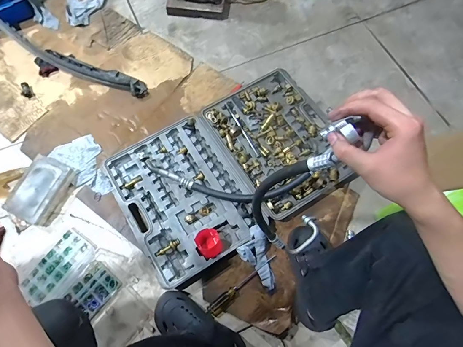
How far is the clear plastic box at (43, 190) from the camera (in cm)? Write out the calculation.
Endpoints: (59, 161), (22, 220)
Actual span ~ 21.4 cm
Span in the image = sqrt((59 - 22)**2 + (220 - 161)**2) = 70 px
Focal length ~ 280 px
Depth = focal length * actual span / span in the image = 280 * 21.4 / 70 = 85.6 cm
